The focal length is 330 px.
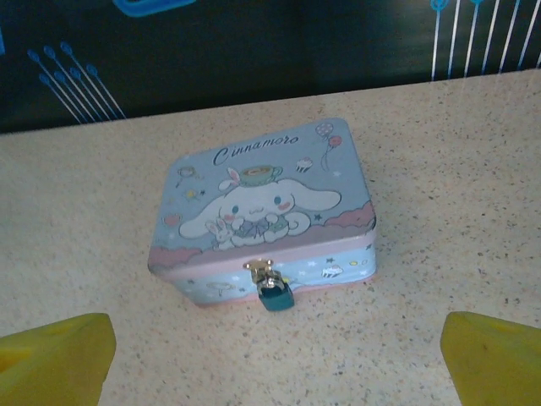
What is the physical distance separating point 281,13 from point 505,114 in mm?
275

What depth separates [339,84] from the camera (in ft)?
1.488

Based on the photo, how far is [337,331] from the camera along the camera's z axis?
0.843ft

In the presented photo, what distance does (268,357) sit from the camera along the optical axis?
260 mm

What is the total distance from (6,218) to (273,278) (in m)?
0.463

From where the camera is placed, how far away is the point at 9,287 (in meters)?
0.394

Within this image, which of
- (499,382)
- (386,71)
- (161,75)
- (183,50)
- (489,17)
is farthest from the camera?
(161,75)

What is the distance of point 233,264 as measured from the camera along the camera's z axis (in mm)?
238

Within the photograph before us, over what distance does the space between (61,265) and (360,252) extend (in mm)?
353

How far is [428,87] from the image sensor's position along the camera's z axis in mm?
402

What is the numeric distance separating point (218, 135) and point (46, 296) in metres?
0.284

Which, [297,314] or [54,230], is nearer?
[297,314]

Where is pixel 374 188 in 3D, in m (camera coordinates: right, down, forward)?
(0.103, -0.018, 0.331)

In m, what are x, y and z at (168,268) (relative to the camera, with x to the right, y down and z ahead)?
(-0.077, 0.046, 0.246)

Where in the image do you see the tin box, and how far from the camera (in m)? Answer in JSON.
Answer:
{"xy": [262, 211], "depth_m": 0.254}

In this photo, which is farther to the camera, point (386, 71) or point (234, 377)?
point (386, 71)

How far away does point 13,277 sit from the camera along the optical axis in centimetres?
40.2

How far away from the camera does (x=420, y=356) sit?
0.757 feet
